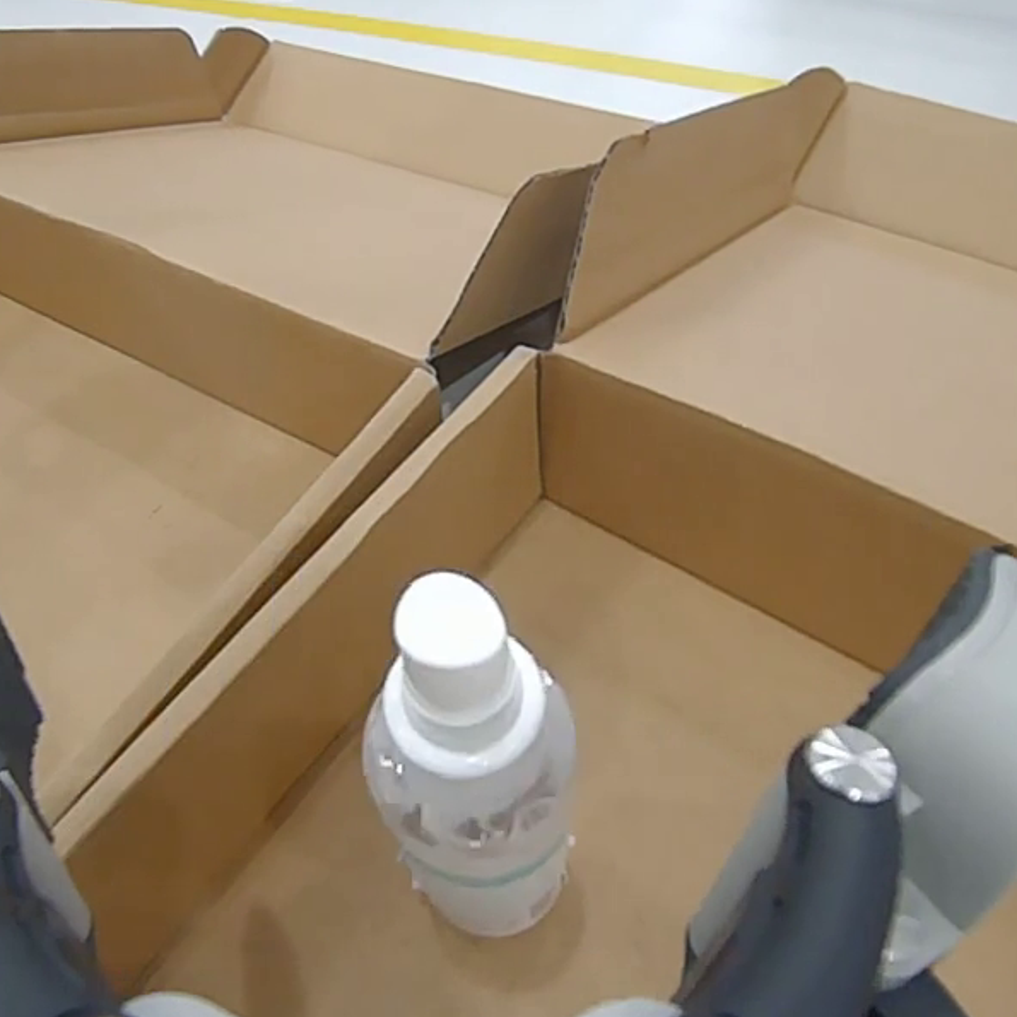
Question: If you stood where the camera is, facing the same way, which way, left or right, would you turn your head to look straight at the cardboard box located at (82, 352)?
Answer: left

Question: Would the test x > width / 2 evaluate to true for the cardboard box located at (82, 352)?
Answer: no

